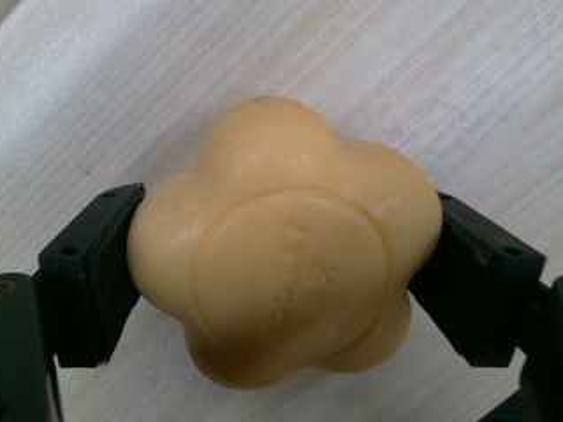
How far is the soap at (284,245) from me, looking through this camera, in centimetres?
6.9
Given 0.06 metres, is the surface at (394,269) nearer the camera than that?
no
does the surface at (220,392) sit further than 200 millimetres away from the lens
no
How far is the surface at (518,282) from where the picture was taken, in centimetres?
7.3
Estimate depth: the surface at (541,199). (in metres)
0.124
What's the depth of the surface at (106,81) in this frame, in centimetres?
10.3
